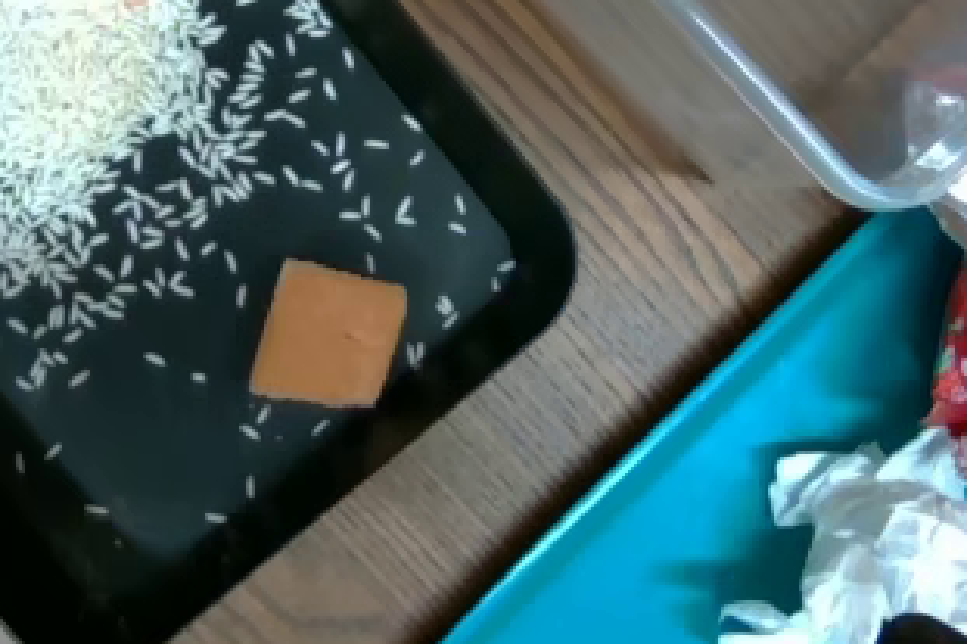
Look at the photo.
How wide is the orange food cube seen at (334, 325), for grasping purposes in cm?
approximately 3.6 cm
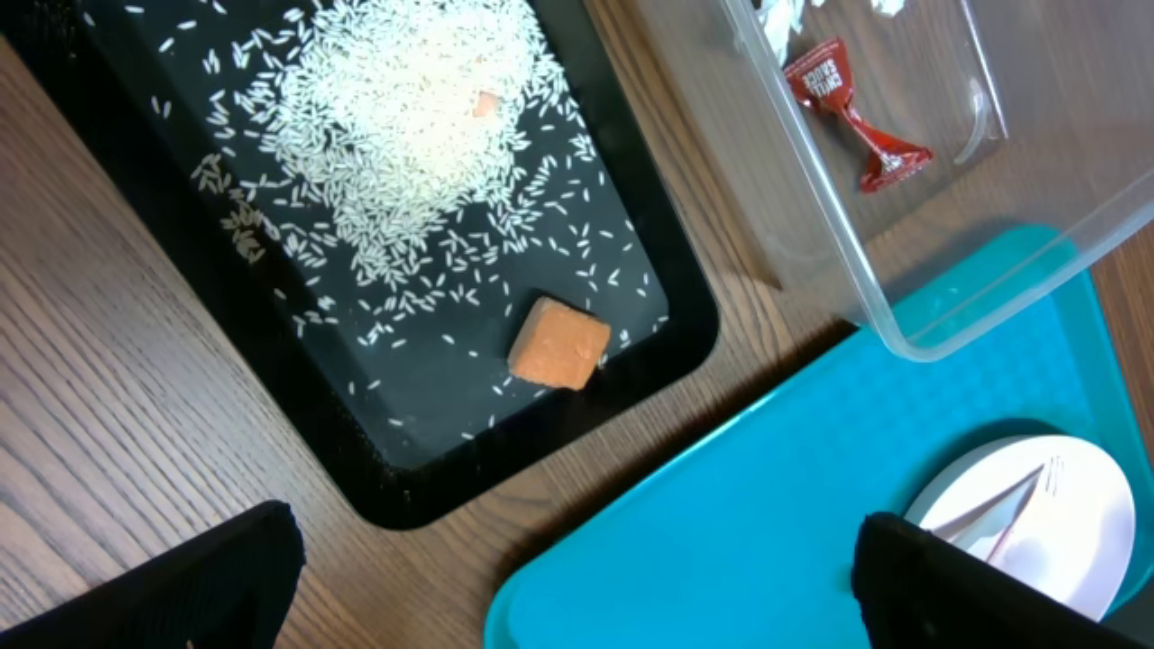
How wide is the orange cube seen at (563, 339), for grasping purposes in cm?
approximately 4.0 cm
